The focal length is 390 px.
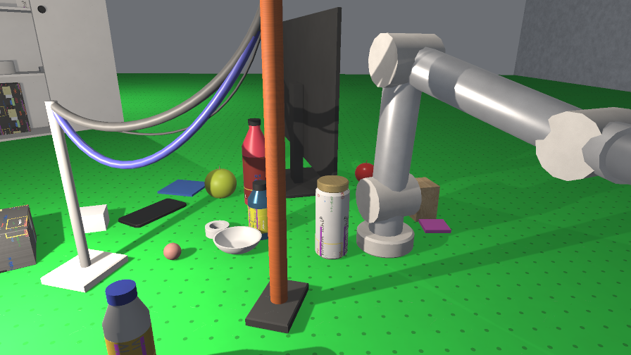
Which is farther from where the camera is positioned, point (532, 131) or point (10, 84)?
point (10, 84)

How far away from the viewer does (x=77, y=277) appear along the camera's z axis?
0.637m

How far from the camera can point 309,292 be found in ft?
2.058

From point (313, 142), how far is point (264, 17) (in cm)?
52.2

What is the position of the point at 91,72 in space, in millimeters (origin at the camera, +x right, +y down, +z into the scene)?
(-993, -466, 1718)

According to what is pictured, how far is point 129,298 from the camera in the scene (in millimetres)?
413

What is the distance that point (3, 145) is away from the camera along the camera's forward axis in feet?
4.905

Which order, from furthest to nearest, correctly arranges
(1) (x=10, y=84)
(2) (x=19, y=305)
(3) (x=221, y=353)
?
(1) (x=10, y=84) > (2) (x=19, y=305) > (3) (x=221, y=353)

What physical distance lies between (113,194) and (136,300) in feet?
2.287

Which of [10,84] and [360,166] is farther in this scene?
[10,84]

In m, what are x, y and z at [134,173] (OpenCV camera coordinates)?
(-0.553, -0.012, 1.187)

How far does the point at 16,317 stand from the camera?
0.566 meters

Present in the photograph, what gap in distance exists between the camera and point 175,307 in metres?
0.590

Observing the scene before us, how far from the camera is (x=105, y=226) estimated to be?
2.705 feet

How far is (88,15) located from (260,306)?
1.664 m

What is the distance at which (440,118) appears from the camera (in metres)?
2.108

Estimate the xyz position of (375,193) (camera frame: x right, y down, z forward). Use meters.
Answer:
(0.107, 0.029, 0.698)

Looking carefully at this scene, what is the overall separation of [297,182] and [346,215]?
0.404 metres

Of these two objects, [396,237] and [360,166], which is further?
[360,166]

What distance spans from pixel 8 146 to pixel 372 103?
196.1cm

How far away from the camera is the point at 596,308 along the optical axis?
23.46 inches

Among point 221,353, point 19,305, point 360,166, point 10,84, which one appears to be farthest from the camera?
point 10,84

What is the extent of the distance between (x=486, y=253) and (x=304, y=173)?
0.576 m
